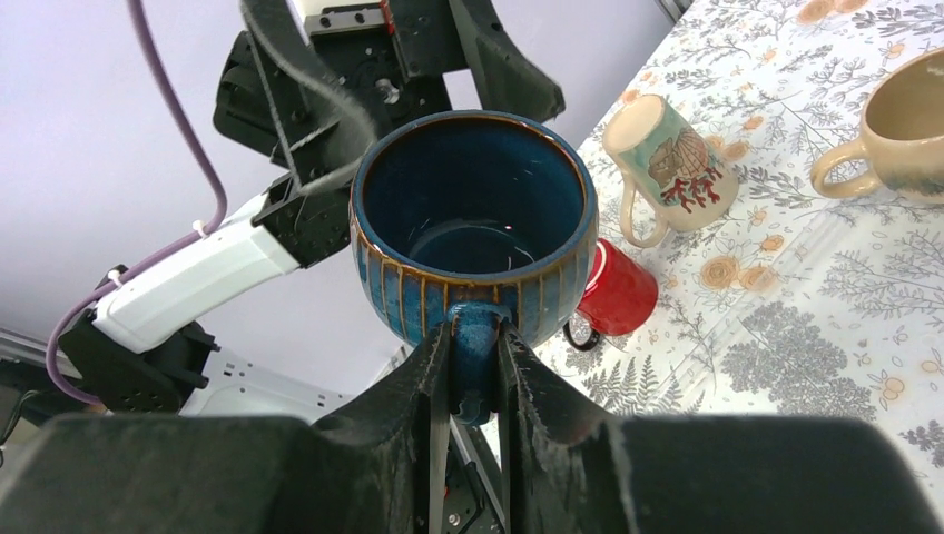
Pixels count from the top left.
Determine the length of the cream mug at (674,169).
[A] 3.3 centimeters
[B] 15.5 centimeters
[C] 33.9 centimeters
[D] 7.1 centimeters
B
